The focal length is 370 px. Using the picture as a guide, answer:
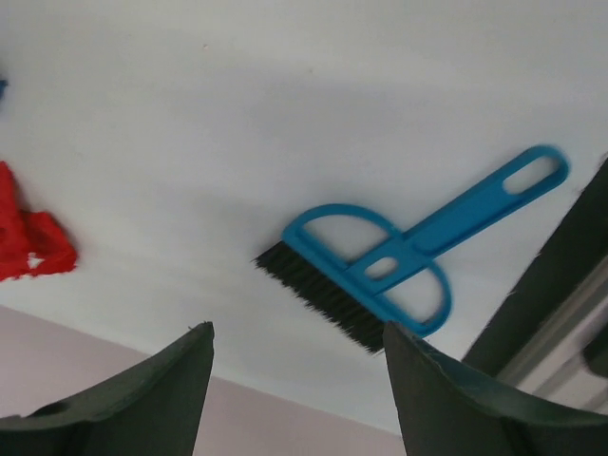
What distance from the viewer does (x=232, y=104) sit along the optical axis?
0.594 feet

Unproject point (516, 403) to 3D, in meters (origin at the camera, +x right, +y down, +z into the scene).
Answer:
(0.045, 0.037, 0.079)

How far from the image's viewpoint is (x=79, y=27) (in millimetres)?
175

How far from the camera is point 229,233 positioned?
0.805 feet

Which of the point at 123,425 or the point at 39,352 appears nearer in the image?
the point at 123,425

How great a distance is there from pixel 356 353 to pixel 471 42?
23.9cm

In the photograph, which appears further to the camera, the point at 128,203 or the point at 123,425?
the point at 128,203

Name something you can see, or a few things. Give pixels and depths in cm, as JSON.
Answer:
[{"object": "blue brush", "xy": [380, 271], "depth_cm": 22.9}]

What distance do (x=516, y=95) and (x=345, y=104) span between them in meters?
0.069

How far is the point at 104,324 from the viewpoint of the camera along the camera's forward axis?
38.1 centimetres

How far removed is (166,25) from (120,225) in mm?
158

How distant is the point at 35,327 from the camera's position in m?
0.379

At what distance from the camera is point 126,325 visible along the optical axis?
376 millimetres

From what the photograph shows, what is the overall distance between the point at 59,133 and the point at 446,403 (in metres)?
0.251

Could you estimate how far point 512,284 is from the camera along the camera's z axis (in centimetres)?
21.2

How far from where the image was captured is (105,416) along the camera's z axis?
0.077 m

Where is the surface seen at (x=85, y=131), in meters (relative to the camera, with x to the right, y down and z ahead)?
(-0.131, -0.059, 0.218)

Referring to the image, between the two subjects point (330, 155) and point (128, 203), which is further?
point (128, 203)
